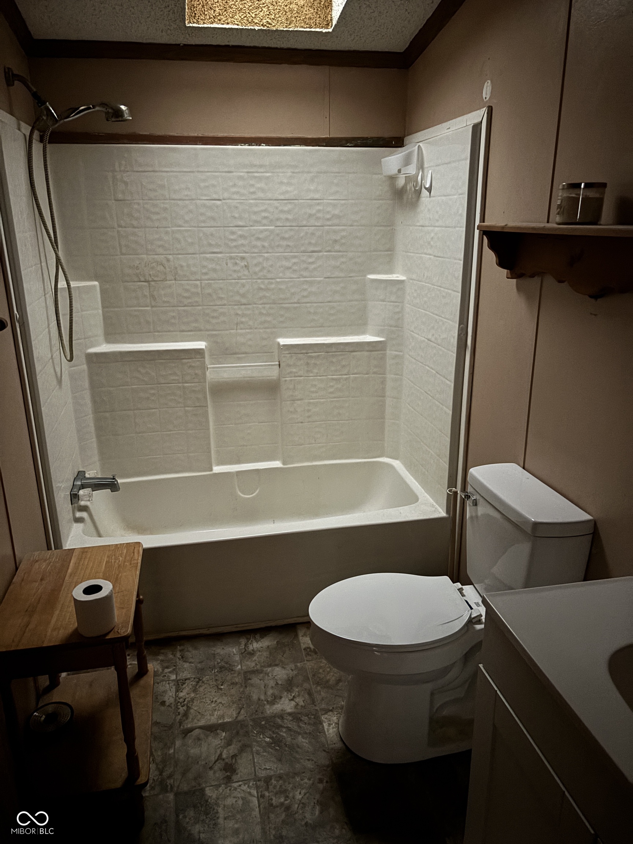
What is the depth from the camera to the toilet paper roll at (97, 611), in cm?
155.7
